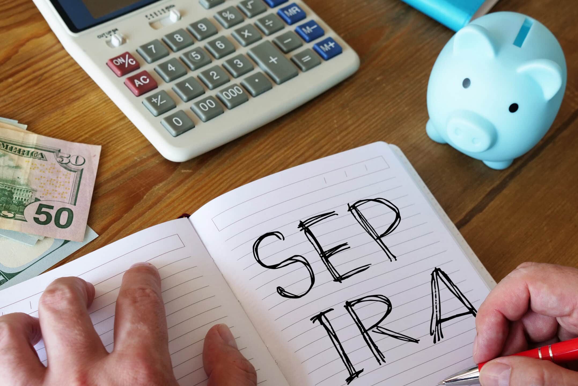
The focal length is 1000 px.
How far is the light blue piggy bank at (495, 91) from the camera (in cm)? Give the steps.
Edges: (495, 12), (495, 169)
True size ≈ 9.2 cm
Apparent size = 169 − 12 = 157 px
Distance = focal length × true size / apparent size = 1000 × 9.2 / 157 = 58.6 cm
